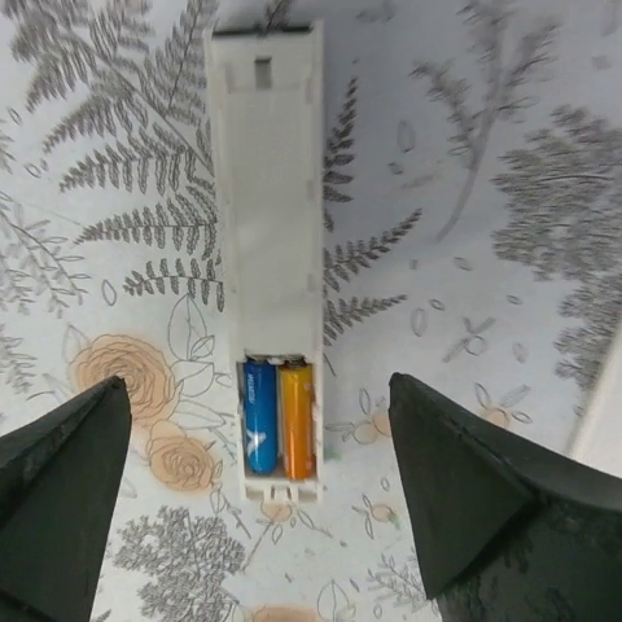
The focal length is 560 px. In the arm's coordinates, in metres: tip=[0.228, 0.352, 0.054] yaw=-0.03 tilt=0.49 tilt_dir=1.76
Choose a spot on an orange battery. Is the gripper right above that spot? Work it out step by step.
Orange battery: pixel (296, 372)
Spot straight below the gripper: (268, 347)
Gap right in the picture ~ 0.008 m
Gap up in the picture ~ -0.009 m
Picture right, in the arm's axes = (cos(yaw), sin(yaw)) = (cos(-0.03), sin(-0.03)) = (1.000, -0.030)
Picture up, in the arm's axes = (-sin(yaw), cos(yaw)) = (0.030, 1.000)
Move = gap right * picture right + gap up * picture up = 0.008 * (1.000, -0.030) + (-0.009) * (0.030, 1.000) = (0.008, -0.009) m
Target = tip + move = (0.228, 0.352) + (0.008, -0.009) = (0.236, 0.343) m
Distance to move = sqrt(0.008**2 + (-0.009)**2) = 0.012 m
Lined up (within 0.02 m)? 0.012 < 0.02, so yes
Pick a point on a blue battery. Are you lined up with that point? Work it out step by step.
Blue battery: pixel (262, 395)
Spot straight below the gripper: (268, 347)
Gap right in the picture ~ -0.002 m
Gap up in the picture ~ -0.018 m
Picture right, in the arm's axes = (cos(yaw), sin(yaw)) = (cos(-0.03), sin(-0.03)) = (1.000, -0.030)
Picture up, in the arm's axes = (-sin(yaw), cos(yaw)) = (0.030, 1.000)
Move = gap right * picture right + gap up * picture up = -0.002 * (1.000, -0.030) + (-0.018) * (0.030, 1.000) = (-0.003, -0.018) m
Target = tip + move = (0.228, 0.352) + (-0.003, -0.018) = (0.225, 0.334) m
Distance to move = sqrt((-0.003)**2 + (-0.018)**2) = 0.018 m
Lined up (within 0.02 m)? 0.018 < 0.02, so yes
